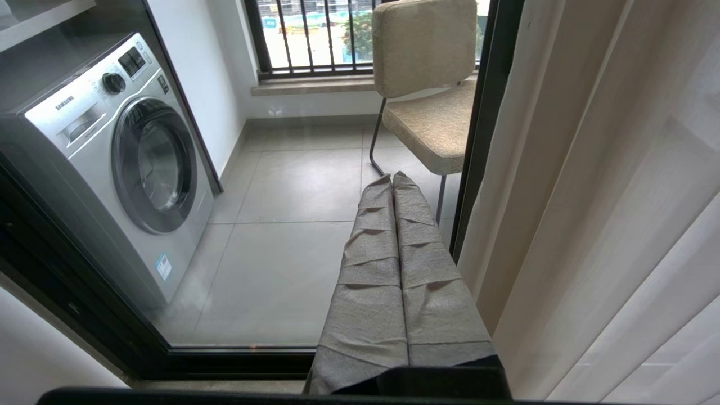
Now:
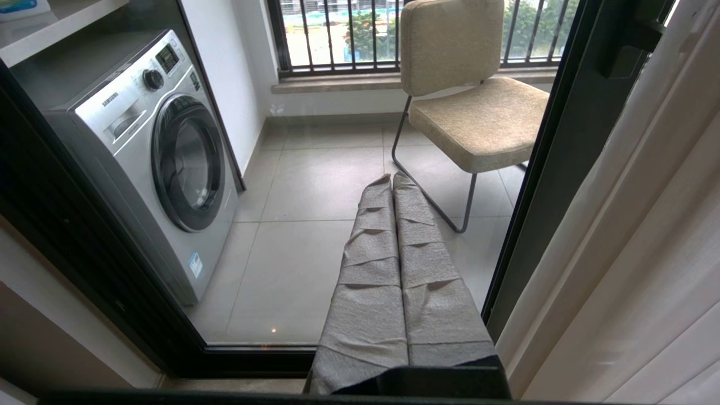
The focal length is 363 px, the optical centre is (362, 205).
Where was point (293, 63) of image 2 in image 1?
[274, 65]
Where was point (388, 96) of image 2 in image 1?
[368, 98]
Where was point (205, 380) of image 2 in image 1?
[171, 383]
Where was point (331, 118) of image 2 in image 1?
[311, 120]
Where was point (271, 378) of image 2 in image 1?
[237, 381]
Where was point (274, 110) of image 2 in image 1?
[254, 112]
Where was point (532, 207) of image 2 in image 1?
[470, 211]
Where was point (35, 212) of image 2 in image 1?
out of view
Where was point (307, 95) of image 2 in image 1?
[287, 97]
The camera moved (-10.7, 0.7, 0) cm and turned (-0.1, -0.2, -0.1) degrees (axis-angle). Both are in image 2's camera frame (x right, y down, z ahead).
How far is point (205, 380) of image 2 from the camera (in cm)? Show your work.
Match in image 1: (171, 383)
Lens distortion: small
Corrected for the turn = (171, 383) rotated by (0.1, 0.2, 0.1) degrees = (172, 382)
Parallax in x = 172 - 205 = -33 px
Pixels from centre = 172 - 362 = -190 px
Depth = (focal length * move right - pixels from centre * move ahead) / parallax = (363 * (-10.7) - (-190) * 0) / (-33) = (-3884.1 - 0) / (-33) = -3884.1 / (-33) = 117.7 cm
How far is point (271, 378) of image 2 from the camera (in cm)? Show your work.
Match in image 1: (237, 381)
Lens distortion: small
Corrected for the turn = (237, 381) rotated by (0.1, 0.2, 0.1) degrees = (238, 380)
Parallax in x = 238 - 271 = -33 px
Pixels from centre = 238 - 362 = -124 px
Depth = (focal length * move right - pixels from centre * move ahead) / parallax = (363 * (-10.7) - (-124) * 0) / (-33) = (-3884.1 - 0) / (-33) = -3884.1 / (-33) = 117.7 cm
